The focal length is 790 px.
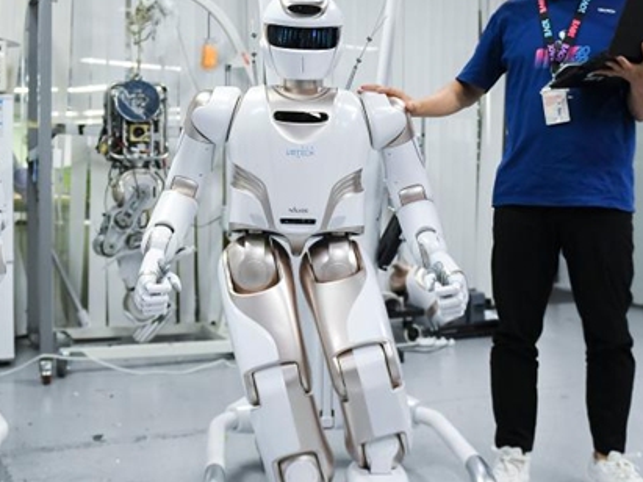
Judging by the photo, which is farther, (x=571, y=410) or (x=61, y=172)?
(x=61, y=172)

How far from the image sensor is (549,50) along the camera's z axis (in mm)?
1932

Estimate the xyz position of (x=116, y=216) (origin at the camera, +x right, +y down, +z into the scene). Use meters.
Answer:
(-0.99, -0.12, 3.86)

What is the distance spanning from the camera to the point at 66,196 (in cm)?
438

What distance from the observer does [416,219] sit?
2022 millimetres

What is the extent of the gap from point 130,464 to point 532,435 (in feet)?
3.95

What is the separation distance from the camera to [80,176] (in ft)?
14.4

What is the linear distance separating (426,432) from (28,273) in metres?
2.45

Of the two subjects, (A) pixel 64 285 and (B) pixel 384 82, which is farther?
(A) pixel 64 285

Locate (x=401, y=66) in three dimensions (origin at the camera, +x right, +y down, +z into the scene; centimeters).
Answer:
(51, -111, 501)

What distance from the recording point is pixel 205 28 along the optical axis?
178 inches

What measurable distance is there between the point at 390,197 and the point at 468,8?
139 inches

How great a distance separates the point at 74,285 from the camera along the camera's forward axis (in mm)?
4399

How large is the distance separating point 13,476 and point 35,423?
528 millimetres

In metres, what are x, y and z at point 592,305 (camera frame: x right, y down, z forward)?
(0.68, 0.16, 1.98)

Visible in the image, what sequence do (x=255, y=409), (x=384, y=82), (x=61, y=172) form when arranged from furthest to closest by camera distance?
(x=61, y=172) > (x=384, y=82) > (x=255, y=409)

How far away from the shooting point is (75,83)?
4364 mm

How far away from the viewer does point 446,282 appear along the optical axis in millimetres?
1840

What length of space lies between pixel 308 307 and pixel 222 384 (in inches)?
59.2

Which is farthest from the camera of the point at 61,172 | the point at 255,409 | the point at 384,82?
the point at 61,172

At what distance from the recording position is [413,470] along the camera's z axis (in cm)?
238

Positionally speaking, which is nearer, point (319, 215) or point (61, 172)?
point (319, 215)

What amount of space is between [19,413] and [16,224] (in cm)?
159
